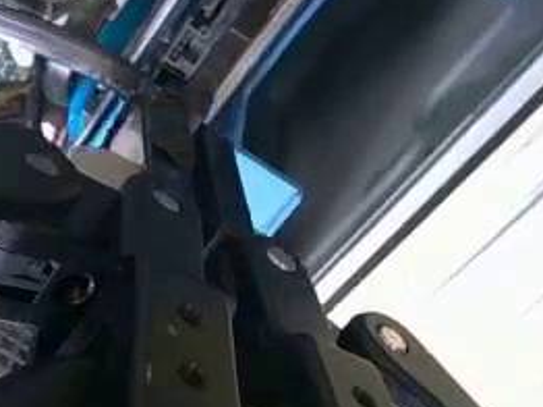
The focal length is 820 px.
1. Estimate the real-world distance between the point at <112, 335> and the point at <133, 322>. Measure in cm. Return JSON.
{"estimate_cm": 0.5}
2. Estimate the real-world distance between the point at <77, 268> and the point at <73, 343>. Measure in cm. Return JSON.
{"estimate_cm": 1.1}
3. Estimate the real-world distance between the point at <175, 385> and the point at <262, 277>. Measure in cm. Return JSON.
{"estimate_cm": 3.9}
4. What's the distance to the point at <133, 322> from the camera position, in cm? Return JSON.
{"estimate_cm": 8.5}
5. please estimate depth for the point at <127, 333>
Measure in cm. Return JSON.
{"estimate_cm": 8.5}
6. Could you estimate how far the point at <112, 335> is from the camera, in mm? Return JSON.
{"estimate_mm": 88}
